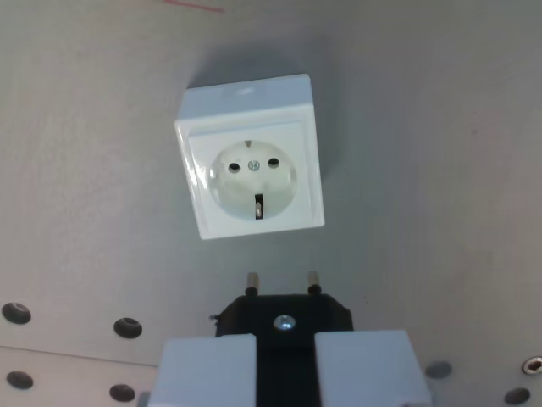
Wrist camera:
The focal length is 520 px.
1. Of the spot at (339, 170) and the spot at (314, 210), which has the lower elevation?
It's the spot at (339, 170).
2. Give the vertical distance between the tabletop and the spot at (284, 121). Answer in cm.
Its height is 4.7 cm.
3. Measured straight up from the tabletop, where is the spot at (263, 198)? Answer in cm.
It's 3.5 cm up.
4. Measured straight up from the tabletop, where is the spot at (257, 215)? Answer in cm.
Its height is 4.8 cm.
